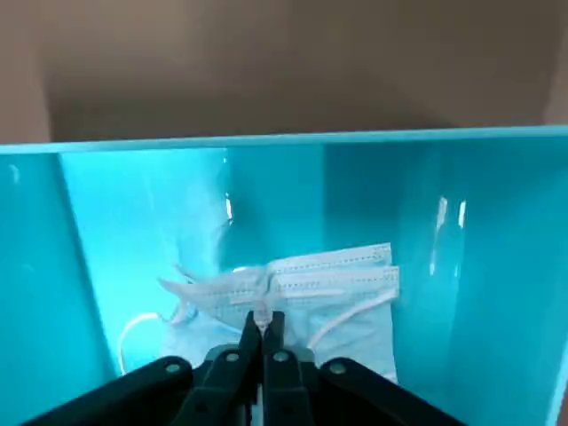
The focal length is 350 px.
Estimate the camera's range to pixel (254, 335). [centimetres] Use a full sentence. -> The depth of pixel (254, 335) is 12.8 centimetres.
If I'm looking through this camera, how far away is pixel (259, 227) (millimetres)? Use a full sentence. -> The distance from the camera to pixel (259, 227) is 255 millimetres.
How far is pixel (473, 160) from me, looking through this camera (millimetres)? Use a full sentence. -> Measured from the camera, pixel (473, 160) is 227 millimetres away.
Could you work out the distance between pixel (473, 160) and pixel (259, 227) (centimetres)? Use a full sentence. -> In the real scene, pixel (473, 160) and pixel (259, 227) are separated by 15.3 centimetres, point to point.
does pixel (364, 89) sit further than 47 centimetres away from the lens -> No.
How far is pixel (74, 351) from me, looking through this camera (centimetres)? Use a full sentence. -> Pixel (74, 351) has a depth from the camera of 26.8 centimetres.
